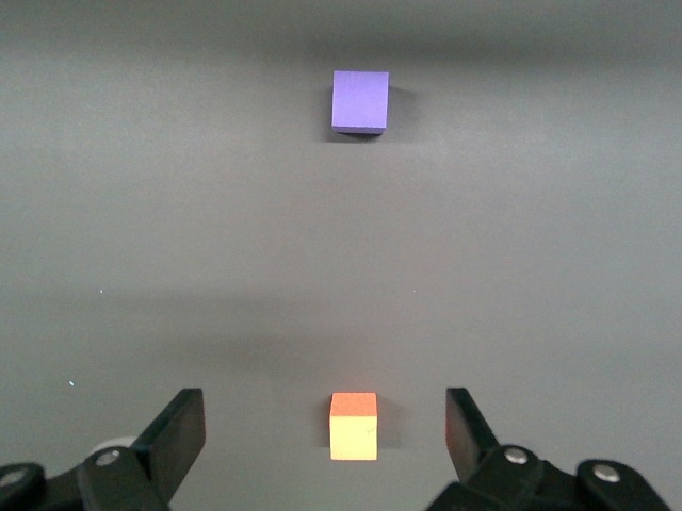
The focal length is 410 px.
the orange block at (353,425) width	6.2 centimeters.
